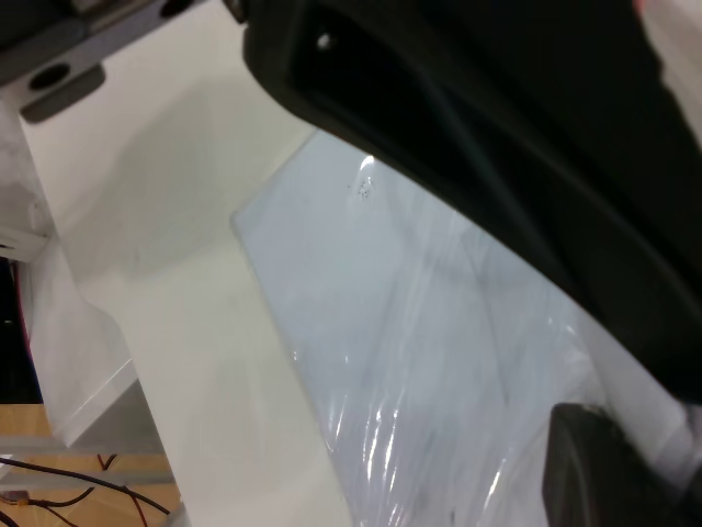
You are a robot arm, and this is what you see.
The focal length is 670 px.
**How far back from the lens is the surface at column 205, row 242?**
40.8cm

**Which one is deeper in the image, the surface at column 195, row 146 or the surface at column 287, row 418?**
The surface at column 195, row 146

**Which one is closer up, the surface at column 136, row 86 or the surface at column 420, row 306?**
The surface at column 420, row 306

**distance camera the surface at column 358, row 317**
33.1cm

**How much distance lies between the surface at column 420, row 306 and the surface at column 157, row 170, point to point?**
22.7cm

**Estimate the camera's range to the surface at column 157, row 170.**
44.9cm

